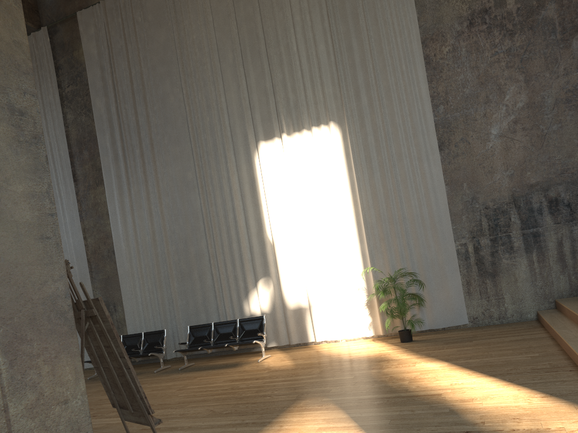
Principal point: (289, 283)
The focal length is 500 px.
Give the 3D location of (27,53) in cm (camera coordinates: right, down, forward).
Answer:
(-172, -152, 326)

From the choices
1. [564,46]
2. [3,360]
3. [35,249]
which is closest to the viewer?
[3,360]

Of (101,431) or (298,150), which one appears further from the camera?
(298,150)

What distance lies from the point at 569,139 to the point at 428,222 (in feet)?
8.91

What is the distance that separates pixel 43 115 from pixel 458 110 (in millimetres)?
9971

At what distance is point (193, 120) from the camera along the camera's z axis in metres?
11.1

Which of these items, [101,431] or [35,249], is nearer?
[35,249]

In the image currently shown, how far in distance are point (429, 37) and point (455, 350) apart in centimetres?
595

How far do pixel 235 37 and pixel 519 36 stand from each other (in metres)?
5.59

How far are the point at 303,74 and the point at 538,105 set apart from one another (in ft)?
14.6

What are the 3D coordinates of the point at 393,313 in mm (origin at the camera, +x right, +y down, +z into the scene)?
(2053, 586, 9778)

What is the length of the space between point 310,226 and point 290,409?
5.33 metres

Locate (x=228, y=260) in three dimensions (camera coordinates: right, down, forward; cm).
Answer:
(-134, -52, 1096)

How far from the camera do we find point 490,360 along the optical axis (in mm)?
6371

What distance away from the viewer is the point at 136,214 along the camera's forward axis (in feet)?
38.4

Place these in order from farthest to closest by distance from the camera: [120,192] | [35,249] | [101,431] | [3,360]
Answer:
[120,192]
[101,431]
[35,249]
[3,360]

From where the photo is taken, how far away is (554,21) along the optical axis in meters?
8.59

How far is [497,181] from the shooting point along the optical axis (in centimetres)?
907

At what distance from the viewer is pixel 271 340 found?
10695 mm

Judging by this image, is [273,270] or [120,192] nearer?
[273,270]

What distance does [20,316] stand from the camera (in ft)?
9.56

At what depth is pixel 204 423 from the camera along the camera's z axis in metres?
5.58

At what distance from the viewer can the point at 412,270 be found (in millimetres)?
9540
